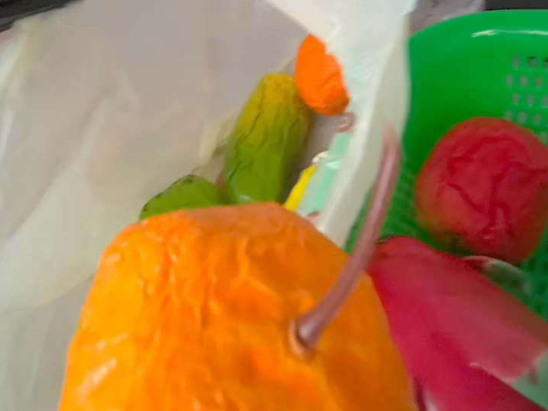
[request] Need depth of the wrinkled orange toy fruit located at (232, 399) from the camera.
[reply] About 0.068 m.
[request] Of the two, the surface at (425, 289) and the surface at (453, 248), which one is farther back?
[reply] The surface at (453, 248).
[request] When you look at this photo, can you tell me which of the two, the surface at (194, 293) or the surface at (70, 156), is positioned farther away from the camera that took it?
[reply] The surface at (70, 156).
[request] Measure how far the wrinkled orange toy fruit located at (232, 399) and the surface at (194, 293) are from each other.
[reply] About 0.013 m.
